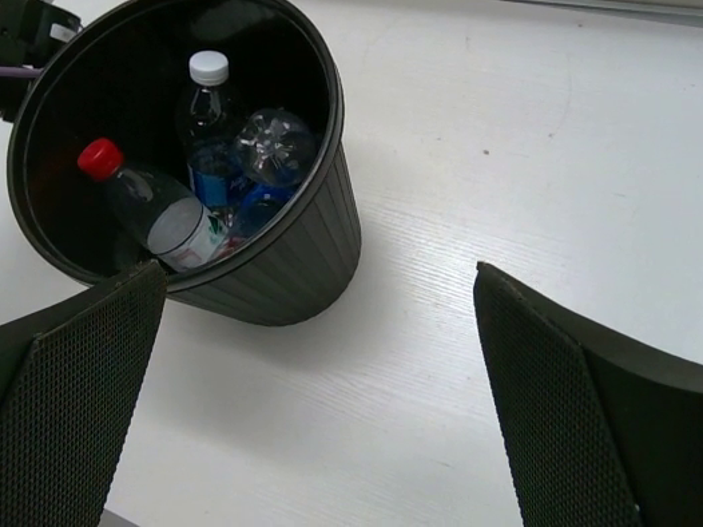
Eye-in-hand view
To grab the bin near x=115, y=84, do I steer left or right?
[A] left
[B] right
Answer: [A]
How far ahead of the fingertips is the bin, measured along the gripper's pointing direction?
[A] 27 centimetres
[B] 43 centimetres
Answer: [A]
